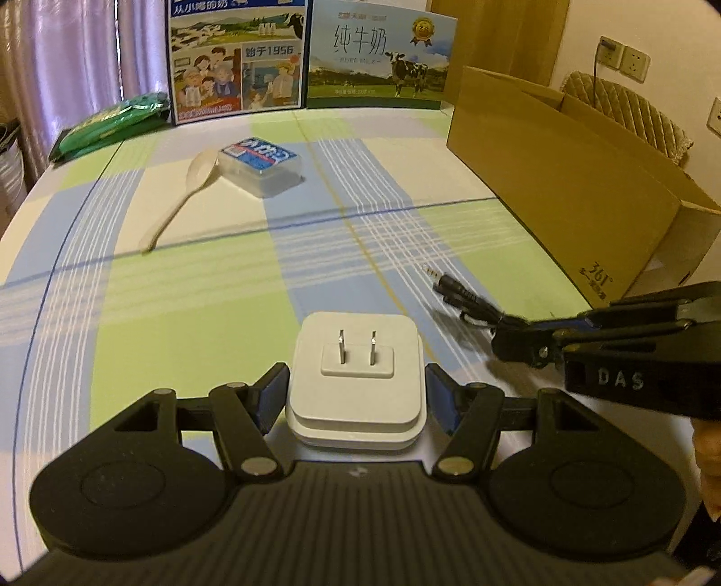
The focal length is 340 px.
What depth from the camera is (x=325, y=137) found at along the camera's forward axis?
42.9 centimetres

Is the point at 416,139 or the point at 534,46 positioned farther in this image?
the point at 534,46

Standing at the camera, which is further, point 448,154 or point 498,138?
point 448,154

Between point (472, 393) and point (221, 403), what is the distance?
0.249ft

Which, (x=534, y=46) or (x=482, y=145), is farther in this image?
(x=534, y=46)

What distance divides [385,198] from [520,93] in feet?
0.620

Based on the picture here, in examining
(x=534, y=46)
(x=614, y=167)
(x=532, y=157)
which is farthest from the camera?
(x=534, y=46)

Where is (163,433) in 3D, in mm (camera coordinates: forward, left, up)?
(67, 48, -36)

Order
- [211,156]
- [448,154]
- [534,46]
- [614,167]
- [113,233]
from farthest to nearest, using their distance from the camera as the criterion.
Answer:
[534,46], [448,154], [211,156], [113,233], [614,167]

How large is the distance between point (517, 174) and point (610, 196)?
4.92 inches

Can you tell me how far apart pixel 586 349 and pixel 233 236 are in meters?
0.262

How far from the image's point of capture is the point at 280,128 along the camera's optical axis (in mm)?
442

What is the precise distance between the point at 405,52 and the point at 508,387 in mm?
559

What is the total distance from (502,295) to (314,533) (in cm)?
24.4

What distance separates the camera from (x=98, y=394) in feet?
0.510

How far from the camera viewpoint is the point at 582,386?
10.9cm

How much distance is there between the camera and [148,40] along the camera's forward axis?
0.843 meters

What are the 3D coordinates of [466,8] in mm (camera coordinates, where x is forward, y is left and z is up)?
(552, -252, 653)

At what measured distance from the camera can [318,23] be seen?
404 mm

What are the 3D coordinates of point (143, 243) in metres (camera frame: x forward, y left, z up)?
(0.250, 0.188, 0.039)

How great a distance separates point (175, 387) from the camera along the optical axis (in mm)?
171

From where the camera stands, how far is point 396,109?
0.560 m

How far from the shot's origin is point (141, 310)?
205 mm
